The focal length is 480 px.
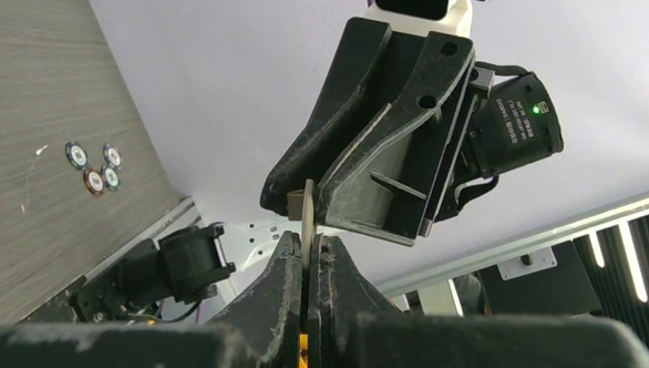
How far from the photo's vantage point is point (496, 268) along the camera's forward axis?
1038 mm

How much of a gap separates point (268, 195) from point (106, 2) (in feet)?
2.627

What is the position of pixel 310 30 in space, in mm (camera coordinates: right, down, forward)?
(-24, -266, 826)

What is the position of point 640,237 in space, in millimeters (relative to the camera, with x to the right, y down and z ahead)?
(2389, 405, 3597)

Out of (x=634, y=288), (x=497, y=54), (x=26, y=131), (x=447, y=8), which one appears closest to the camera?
(x=447, y=8)

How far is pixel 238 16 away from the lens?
2.710 feet

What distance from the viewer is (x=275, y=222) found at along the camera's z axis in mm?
596

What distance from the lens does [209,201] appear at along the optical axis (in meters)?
0.907

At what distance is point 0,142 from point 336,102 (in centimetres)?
45.7

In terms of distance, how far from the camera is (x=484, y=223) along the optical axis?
2.910 feet

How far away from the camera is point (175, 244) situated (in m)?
0.572

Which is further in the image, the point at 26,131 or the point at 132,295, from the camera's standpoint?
the point at 132,295

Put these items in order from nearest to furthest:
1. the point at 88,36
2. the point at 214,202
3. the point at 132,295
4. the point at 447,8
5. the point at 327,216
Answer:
the point at 327,216, the point at 447,8, the point at 132,295, the point at 88,36, the point at 214,202

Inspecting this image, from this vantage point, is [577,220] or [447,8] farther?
[577,220]

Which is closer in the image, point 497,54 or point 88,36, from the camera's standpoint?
point 88,36

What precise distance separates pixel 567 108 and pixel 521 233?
0.238 meters

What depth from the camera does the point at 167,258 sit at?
57.7 cm

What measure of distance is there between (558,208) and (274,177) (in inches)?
32.24

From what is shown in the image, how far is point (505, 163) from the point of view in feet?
0.972

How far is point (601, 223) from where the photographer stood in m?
0.858

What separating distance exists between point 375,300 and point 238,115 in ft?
2.634

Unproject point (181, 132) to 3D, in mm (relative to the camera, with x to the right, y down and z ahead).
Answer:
(-263, -95, 876)

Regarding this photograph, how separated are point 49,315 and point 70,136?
0.246 metres
